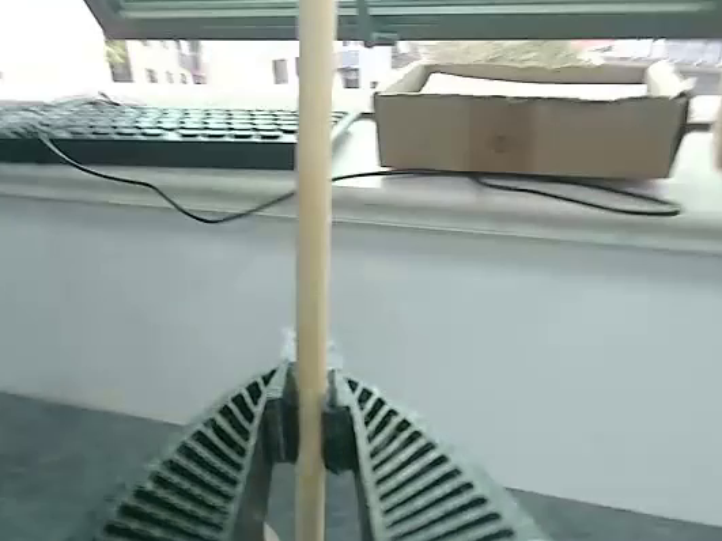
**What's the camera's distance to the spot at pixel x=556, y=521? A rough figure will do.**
0.48 meters.

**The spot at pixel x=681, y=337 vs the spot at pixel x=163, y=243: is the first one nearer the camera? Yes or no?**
Yes.

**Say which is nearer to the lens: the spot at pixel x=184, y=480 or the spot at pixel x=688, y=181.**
The spot at pixel x=184, y=480.

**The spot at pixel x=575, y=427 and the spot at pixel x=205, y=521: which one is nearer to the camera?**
The spot at pixel x=205, y=521.

